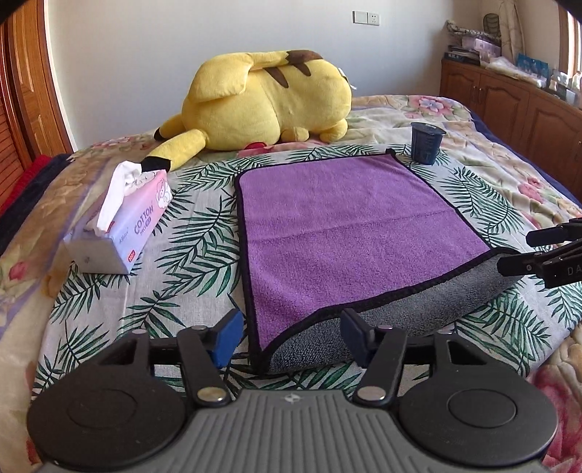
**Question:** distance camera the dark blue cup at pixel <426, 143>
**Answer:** Around 39.9 centimetres

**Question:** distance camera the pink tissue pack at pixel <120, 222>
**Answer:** Around 24.0 centimetres

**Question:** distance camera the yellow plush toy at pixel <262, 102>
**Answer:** Around 48.4 centimetres

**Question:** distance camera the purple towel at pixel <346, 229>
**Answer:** Around 28.9 centimetres

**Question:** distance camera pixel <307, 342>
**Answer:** Around 17.4 centimetres

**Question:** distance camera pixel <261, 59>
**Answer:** Around 45.9 centimetres

